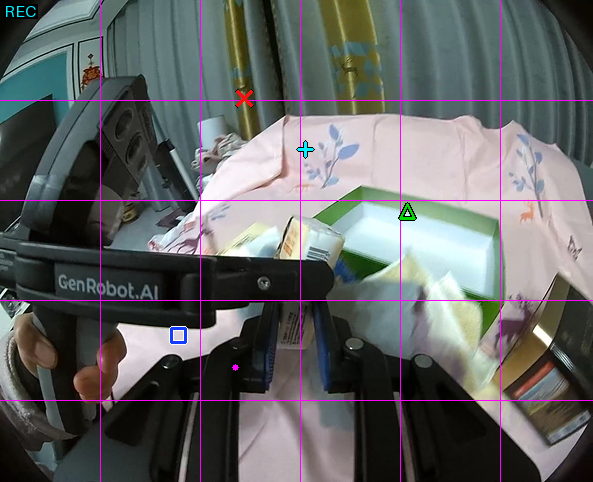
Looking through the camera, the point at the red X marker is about 101 centimetres away.
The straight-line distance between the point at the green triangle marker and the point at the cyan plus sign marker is 38 centimetres.
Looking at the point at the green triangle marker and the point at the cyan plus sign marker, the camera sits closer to the point at the green triangle marker.
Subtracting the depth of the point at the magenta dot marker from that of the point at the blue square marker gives 19 centimetres.
